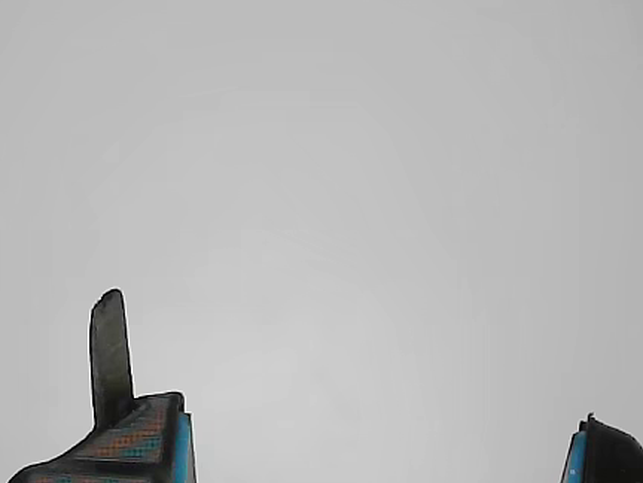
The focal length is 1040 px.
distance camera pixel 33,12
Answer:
33.6 cm, roughly.
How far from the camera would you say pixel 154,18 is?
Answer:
About 33.6 cm from the camera.
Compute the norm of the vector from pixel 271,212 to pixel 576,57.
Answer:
Estimated: 11.8 cm.
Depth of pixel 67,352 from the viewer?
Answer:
Its depth is about 28.7 cm.
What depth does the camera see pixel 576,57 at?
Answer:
About 33.4 cm.
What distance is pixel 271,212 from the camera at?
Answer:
30.8 cm from the camera.
